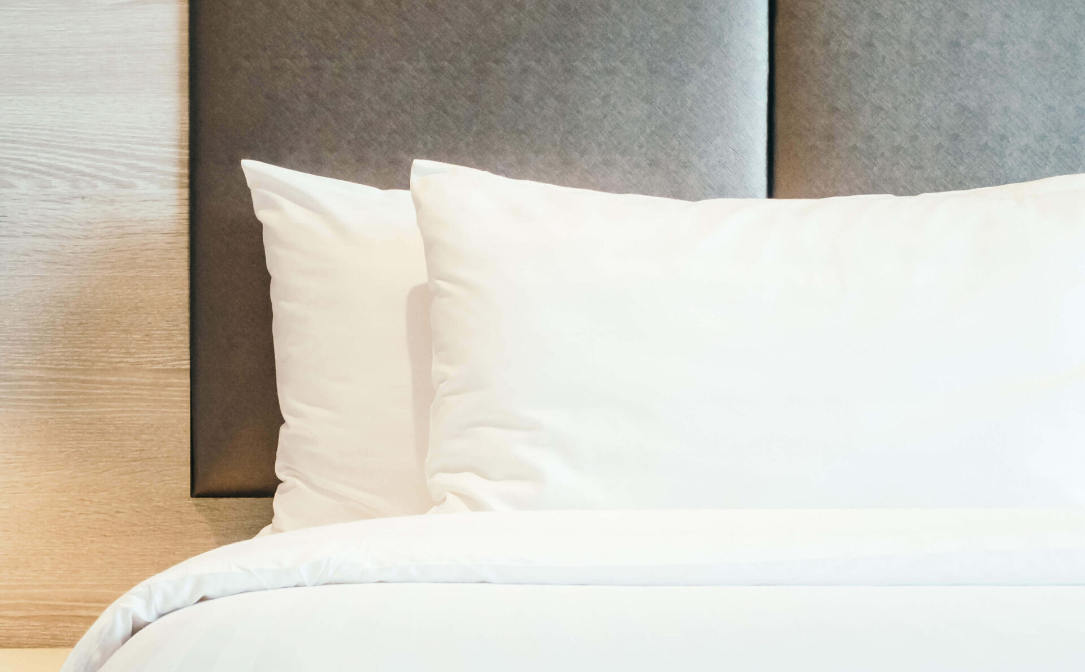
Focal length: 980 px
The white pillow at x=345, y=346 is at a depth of 118.4 centimeters.
